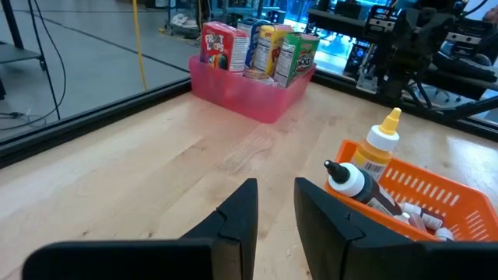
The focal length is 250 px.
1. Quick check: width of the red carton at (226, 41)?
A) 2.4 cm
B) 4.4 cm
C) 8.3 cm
C
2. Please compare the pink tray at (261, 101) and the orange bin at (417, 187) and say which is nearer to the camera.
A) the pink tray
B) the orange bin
B
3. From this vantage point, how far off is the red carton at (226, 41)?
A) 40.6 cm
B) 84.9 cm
A
